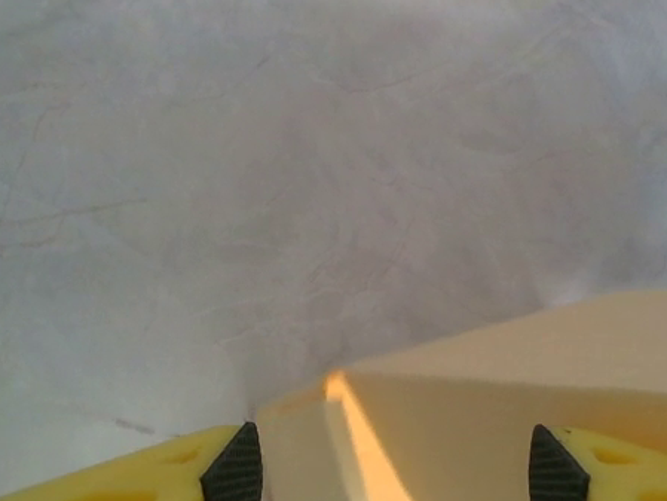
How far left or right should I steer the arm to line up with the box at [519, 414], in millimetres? Looks like 21 millimetres right.
